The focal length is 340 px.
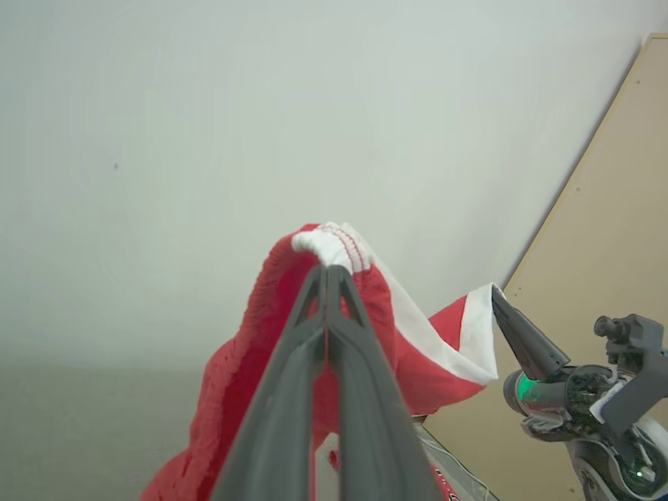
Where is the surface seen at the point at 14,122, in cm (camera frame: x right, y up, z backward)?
(-39.1, 15.6, -38.3)

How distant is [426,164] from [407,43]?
24.6 cm

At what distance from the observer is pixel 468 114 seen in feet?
2.542

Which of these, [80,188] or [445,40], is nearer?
[80,188]

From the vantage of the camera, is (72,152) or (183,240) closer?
(72,152)

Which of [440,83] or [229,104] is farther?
[440,83]

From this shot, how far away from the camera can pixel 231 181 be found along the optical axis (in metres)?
0.575

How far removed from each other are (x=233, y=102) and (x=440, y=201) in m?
0.517

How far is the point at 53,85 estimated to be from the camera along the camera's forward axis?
392mm

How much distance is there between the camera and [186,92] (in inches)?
19.08

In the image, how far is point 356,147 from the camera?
690mm

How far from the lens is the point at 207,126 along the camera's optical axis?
20.47 inches

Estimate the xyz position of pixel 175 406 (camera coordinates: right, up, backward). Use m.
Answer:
(-0.201, -0.199, -0.426)

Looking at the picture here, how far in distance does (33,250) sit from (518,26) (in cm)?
100.4

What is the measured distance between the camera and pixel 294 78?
56.9cm

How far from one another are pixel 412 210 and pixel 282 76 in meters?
0.396

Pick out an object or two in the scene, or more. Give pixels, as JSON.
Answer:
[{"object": "tan board", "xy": [664, 208]}]

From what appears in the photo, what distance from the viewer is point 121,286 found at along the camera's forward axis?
1.746ft
